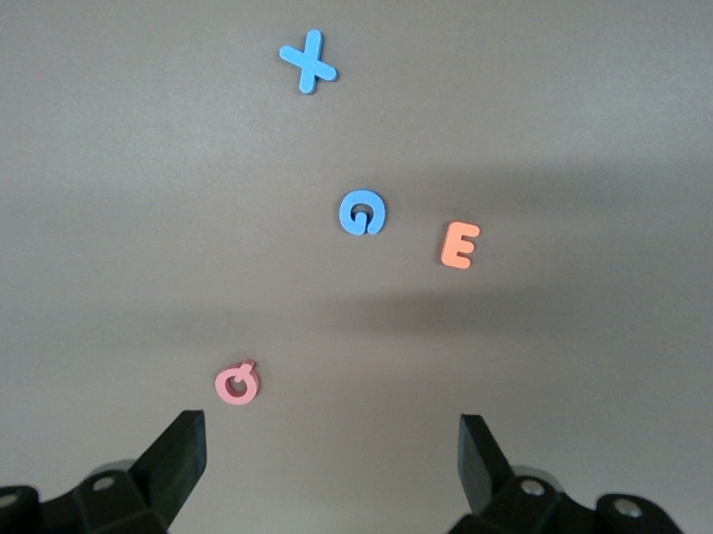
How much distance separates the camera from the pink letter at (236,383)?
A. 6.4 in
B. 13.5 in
B
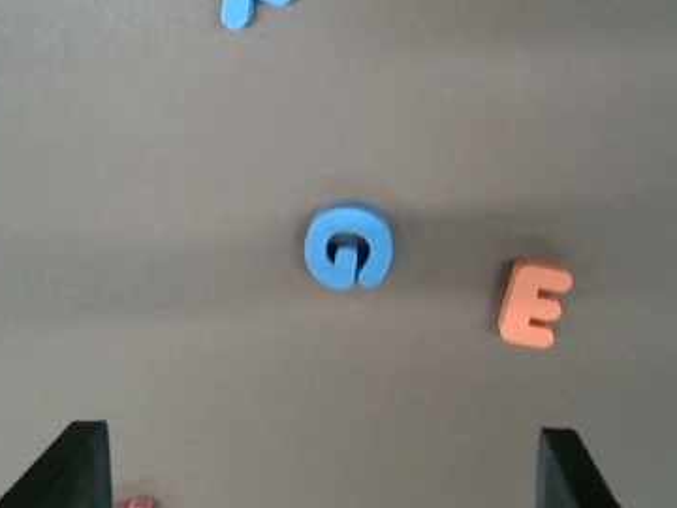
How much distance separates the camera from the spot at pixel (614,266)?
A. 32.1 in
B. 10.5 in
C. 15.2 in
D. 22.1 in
B
